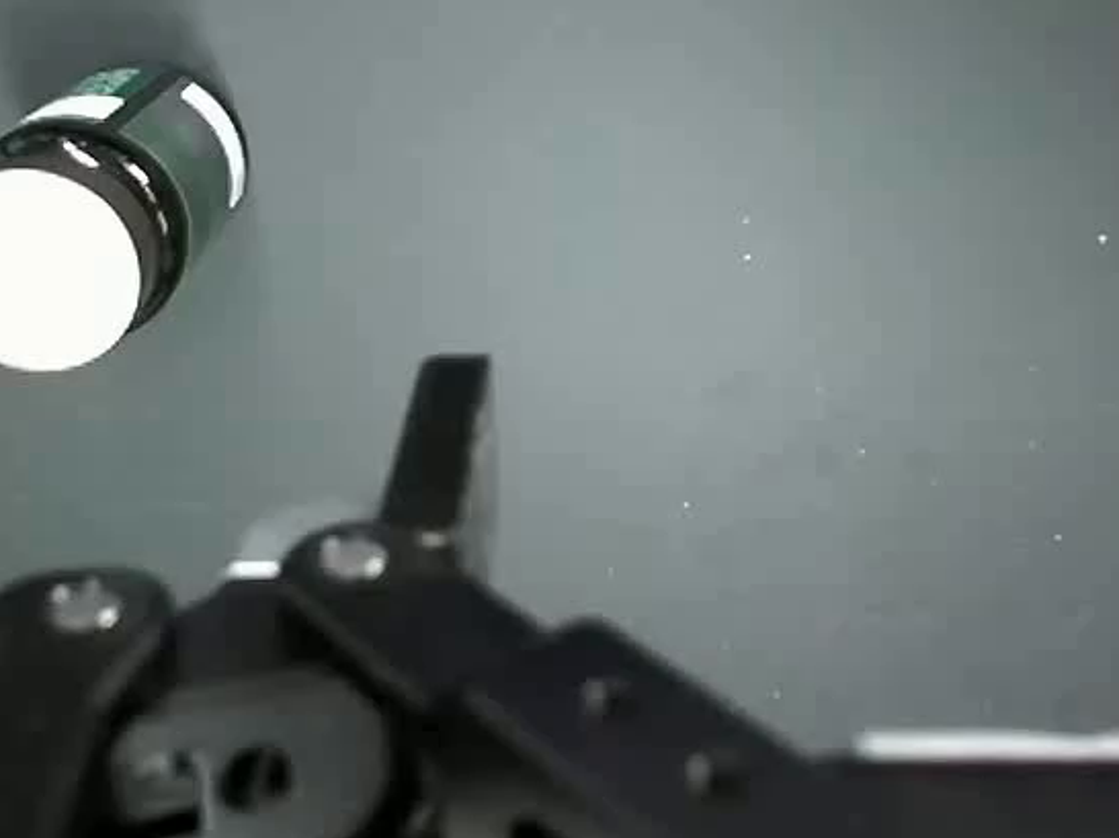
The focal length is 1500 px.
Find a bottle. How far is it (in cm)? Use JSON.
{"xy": [126, 177], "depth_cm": 39.5}
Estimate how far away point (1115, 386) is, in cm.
53.1
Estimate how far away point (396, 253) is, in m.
0.507
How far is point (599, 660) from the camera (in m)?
0.095
